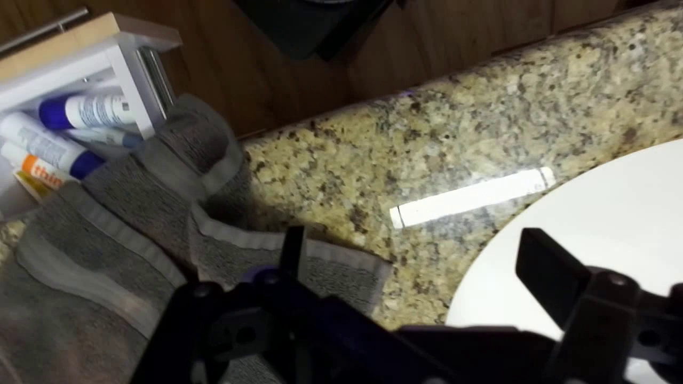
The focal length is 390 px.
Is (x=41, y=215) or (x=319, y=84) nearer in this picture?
(x=41, y=215)

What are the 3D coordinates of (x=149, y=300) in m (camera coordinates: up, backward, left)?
(-0.094, -0.351, 0.172)

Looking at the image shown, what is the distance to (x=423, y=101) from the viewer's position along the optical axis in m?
0.312

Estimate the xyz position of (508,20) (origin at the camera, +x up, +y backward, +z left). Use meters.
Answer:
(0.472, -1.062, -0.450)

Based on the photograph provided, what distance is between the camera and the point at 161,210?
34.3 cm

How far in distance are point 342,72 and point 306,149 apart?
2.831 ft

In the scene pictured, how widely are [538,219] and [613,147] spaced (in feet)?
0.256

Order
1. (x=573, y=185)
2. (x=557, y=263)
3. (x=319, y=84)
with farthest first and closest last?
(x=319, y=84), (x=573, y=185), (x=557, y=263)

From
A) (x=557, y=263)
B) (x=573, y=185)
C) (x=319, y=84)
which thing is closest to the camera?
(x=557, y=263)

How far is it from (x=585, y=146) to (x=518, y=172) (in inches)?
2.07

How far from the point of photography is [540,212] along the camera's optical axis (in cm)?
32.7

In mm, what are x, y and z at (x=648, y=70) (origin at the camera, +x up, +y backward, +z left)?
(92, -288, -225)

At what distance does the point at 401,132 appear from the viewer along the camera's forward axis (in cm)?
32.0

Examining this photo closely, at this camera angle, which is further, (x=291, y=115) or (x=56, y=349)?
(x=291, y=115)

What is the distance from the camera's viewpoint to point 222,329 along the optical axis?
0.354ft

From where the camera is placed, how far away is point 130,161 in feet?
1.153

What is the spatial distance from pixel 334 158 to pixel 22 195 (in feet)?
1.490

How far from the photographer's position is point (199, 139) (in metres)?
0.340

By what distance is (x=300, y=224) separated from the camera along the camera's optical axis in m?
0.351

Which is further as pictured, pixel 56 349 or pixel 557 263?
pixel 56 349

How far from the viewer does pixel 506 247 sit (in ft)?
1.107

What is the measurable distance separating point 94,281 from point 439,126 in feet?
1.090

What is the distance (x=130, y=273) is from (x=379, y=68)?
0.935 metres
